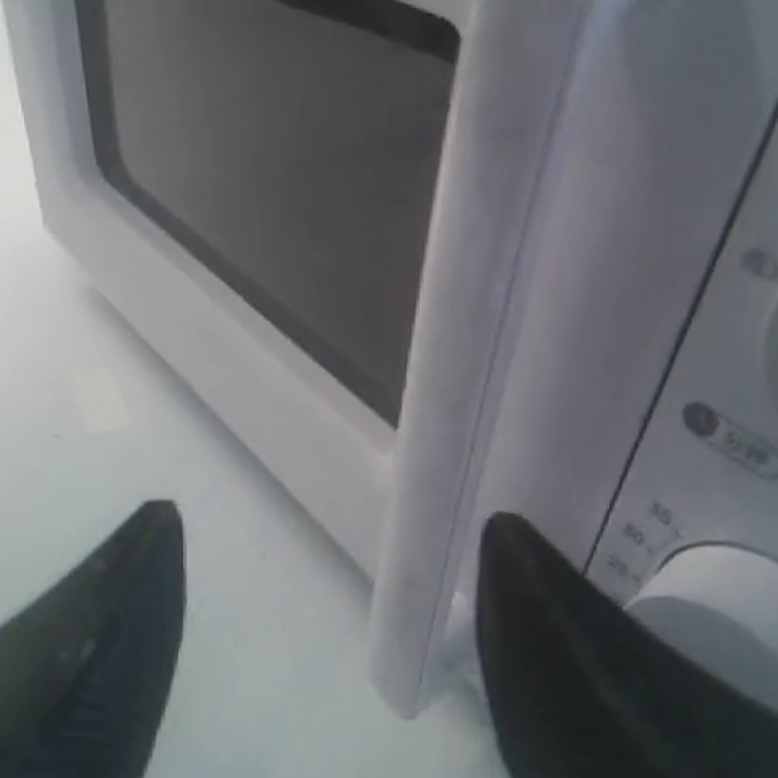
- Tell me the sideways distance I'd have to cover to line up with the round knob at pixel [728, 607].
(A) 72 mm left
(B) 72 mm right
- B
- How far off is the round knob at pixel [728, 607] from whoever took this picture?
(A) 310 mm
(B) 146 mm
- B
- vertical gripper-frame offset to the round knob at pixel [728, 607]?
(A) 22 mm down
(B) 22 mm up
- A
